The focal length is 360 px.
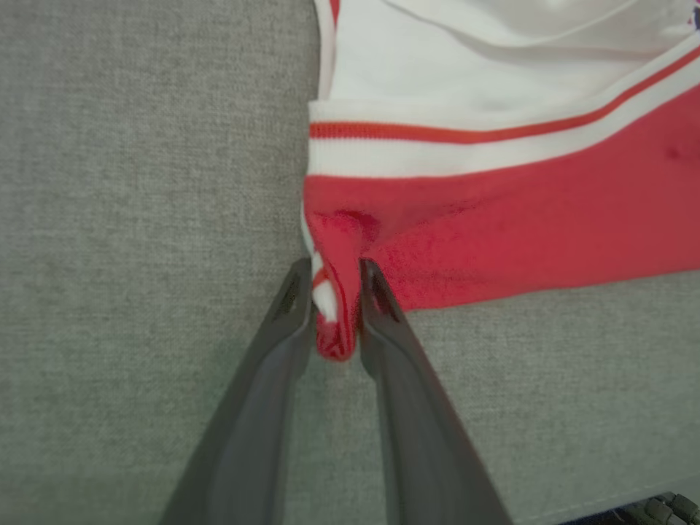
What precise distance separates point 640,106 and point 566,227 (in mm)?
55

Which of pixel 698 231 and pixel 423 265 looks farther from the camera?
pixel 698 231

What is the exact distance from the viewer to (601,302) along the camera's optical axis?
0.125 m

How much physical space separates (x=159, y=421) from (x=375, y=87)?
4.38 inches

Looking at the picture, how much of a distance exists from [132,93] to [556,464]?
0.571 feet

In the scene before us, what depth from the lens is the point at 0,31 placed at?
8.5 cm

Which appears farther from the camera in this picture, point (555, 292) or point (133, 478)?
point (555, 292)

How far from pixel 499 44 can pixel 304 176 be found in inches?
3.07

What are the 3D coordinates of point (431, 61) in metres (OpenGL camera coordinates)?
(0.025, 0.063, -0.110)

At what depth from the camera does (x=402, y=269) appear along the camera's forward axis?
0.103 m

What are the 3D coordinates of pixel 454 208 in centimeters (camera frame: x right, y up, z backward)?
(3.1, 1.6, -10.7)

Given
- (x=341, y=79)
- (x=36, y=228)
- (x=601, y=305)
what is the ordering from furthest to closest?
(x=601, y=305) → (x=341, y=79) → (x=36, y=228)

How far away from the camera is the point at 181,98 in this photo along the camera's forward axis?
9.5cm

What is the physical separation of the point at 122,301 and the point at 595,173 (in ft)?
0.498

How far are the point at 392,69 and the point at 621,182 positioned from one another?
0.292 ft

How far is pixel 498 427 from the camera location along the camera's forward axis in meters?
0.115

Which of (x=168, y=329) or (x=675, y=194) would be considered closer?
(x=168, y=329)

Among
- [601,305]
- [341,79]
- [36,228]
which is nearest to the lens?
[36,228]

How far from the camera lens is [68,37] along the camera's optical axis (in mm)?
89

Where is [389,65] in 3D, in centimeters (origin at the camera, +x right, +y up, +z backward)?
(1.2, 6.0, -10.6)

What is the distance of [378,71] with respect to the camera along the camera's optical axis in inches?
4.14

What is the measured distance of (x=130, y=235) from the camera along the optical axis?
8.9cm

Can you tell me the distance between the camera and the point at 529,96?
0.386 feet
